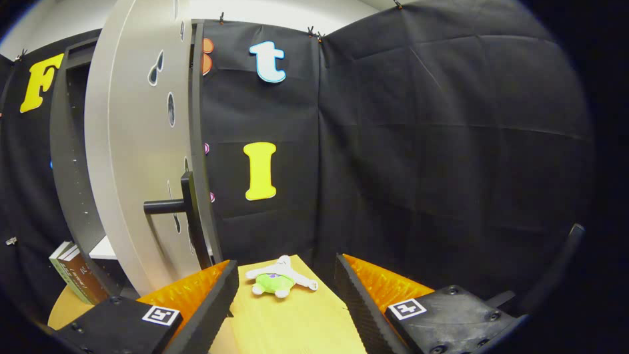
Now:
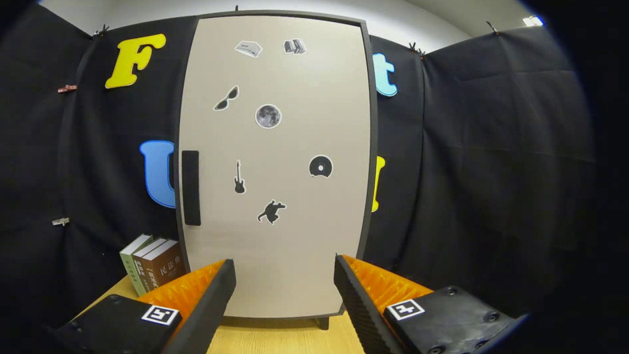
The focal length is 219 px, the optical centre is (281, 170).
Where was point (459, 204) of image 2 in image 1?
[362, 183]
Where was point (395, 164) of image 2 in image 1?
[288, 148]
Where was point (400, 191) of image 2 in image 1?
[300, 174]
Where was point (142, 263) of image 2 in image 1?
[66, 265]
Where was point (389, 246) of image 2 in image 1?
[301, 230]
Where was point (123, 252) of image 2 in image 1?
[51, 257]
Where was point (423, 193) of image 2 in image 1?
[324, 174]
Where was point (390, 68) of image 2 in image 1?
[279, 54]
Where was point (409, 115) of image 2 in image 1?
[302, 98]
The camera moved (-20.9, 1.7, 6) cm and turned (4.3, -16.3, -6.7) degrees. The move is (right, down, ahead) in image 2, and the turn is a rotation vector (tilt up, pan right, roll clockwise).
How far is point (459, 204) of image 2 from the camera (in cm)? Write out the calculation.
Same point in image 1: (362, 183)
Lens distortion: too large to triangulate
Depth by eye ≈ 77.2 cm
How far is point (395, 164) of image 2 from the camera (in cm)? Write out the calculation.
Same point in image 1: (288, 148)
Lens distortion: too large to triangulate
Depth by eye ≈ 94.7 cm
